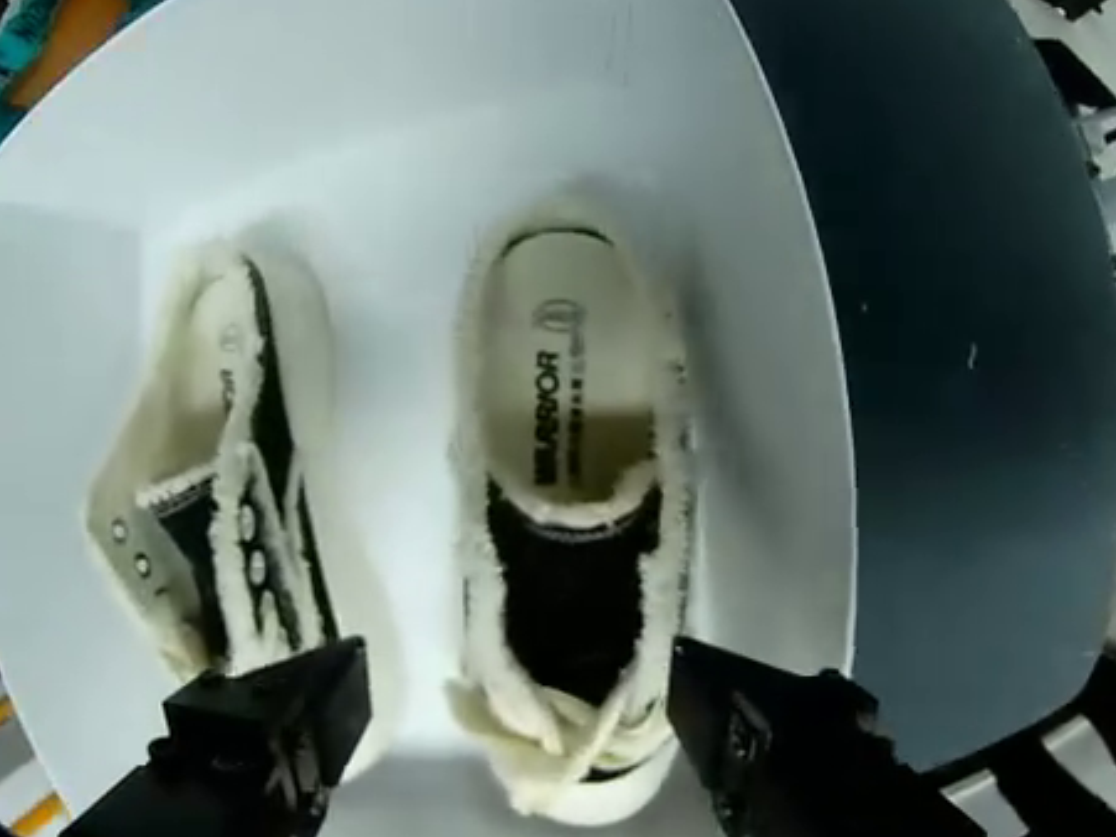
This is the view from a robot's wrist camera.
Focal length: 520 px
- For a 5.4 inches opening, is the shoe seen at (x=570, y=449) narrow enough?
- Yes
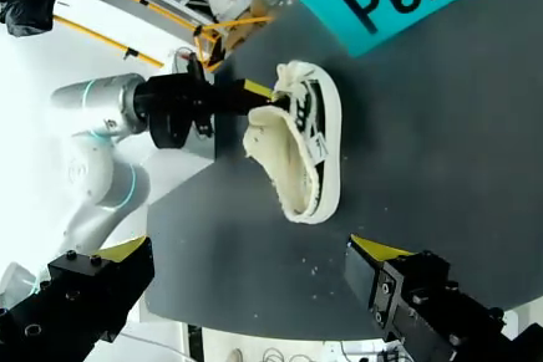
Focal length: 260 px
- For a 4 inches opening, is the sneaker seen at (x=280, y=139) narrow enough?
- No
